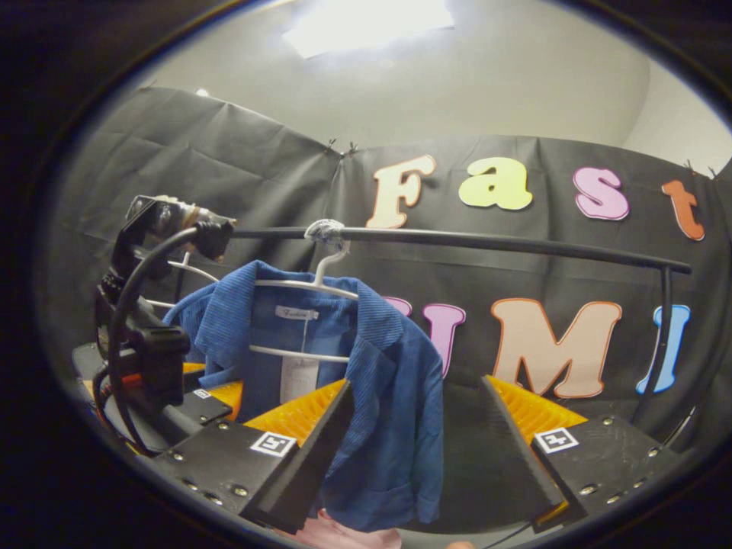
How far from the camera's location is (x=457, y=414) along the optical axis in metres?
0.515

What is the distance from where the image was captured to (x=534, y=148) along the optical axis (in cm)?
63.3

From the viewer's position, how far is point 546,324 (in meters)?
0.455

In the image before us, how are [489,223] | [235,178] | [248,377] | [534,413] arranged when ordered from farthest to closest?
[235,178]
[489,223]
[248,377]
[534,413]

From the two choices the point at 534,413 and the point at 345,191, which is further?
the point at 345,191

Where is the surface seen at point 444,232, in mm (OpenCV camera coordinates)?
(86, -54, 258)

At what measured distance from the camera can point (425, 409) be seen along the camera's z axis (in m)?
0.315

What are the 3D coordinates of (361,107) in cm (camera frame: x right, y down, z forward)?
(-8.8, -107.2, 107.6)

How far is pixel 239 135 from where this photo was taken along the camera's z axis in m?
0.747

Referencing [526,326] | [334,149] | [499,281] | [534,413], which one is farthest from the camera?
[334,149]

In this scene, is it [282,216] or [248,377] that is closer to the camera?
[248,377]

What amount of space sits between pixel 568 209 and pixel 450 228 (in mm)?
393

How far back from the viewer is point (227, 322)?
0.216 meters

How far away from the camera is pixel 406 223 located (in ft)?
2.613

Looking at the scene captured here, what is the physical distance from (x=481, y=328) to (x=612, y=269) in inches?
16.79

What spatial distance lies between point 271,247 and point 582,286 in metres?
0.965

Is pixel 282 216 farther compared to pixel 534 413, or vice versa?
pixel 282 216

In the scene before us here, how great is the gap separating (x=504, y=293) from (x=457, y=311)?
0.136m

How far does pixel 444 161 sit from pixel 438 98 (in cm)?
50.1

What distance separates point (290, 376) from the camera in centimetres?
25.3

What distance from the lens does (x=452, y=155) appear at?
2.653 feet

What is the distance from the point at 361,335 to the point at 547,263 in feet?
1.794

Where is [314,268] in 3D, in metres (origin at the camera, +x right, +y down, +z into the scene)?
(-0.197, -0.028, 0.909)
